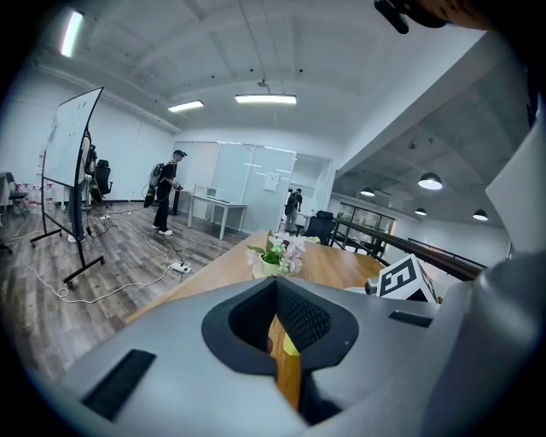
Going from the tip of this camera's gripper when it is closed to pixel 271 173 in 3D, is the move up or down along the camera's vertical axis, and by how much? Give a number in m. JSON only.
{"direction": "up", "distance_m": 1.185}

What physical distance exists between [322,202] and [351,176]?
299.5 centimetres

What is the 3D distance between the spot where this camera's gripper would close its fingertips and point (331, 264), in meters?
0.685

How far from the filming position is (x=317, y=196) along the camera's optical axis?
363.4cm

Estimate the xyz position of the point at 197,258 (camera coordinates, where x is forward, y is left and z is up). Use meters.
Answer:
(1.686, 1.121, -0.631)

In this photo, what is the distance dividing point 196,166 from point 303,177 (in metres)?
3.420

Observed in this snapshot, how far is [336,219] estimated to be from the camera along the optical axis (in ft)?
8.156

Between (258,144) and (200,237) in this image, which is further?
(258,144)

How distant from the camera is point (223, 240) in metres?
2.611

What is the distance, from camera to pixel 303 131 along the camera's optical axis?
3.101m

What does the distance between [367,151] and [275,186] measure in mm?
2244

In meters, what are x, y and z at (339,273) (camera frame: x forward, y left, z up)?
(0.575, -0.335, -0.294)

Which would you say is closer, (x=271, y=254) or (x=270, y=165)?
(x=271, y=254)

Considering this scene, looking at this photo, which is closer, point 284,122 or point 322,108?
point 322,108

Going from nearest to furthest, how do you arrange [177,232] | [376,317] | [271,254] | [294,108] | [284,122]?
1. [376,317]
2. [271,254]
3. [177,232]
4. [294,108]
5. [284,122]

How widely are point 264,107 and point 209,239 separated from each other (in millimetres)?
3644

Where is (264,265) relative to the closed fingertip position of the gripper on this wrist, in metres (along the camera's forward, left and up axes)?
(0.286, 0.036, -0.108)

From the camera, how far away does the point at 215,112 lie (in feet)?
10.895

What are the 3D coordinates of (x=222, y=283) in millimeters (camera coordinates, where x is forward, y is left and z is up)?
(352, 157, -210)

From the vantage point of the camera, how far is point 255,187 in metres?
3.447

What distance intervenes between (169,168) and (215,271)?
2577mm

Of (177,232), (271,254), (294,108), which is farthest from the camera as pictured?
(294,108)

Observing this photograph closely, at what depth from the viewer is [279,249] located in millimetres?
364

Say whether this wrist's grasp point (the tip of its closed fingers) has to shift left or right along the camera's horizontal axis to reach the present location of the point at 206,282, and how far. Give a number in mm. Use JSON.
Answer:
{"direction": "left", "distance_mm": 207}

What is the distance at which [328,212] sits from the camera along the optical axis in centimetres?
259.4

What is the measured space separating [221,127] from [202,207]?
2.628 meters

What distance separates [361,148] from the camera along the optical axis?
5.796ft
